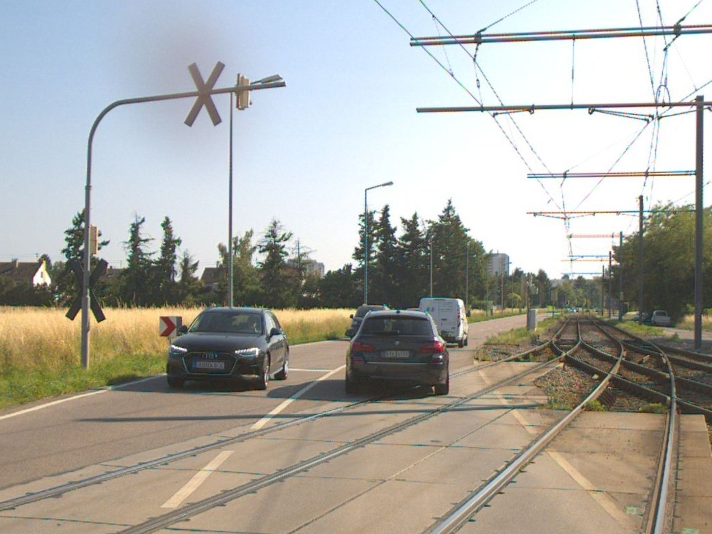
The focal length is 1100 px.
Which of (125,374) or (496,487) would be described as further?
(125,374)

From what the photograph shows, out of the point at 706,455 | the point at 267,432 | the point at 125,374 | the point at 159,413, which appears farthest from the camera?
the point at 125,374

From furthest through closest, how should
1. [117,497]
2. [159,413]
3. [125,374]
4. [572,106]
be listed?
[572,106] > [125,374] > [159,413] > [117,497]

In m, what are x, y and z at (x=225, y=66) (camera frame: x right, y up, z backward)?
(-2.58, 3.77, -22.01)

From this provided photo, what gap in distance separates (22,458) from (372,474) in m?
3.51

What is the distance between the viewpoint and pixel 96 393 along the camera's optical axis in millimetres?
18399

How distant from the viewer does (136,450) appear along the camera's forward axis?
11.6 m

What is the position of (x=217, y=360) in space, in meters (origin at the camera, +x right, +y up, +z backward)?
(-2.52, -1.64, -20.23)

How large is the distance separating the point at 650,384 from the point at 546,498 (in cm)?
1703

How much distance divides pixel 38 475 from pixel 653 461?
5.96 metres

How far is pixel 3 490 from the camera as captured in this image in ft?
30.1

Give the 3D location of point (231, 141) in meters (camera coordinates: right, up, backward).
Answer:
(-4.12, 3.98, -36.87)

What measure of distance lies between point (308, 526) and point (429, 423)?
23.1 feet

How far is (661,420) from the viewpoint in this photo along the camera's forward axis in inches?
598

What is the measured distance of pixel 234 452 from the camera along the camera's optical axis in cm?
1175

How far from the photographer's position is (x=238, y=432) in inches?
531

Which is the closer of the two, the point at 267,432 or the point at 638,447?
the point at 638,447

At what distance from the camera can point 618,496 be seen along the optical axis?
895cm

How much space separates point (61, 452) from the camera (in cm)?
1128

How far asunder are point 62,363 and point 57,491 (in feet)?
48.6

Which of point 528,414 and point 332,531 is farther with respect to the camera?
point 528,414

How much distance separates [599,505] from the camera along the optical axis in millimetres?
8521

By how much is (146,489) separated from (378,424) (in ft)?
17.9
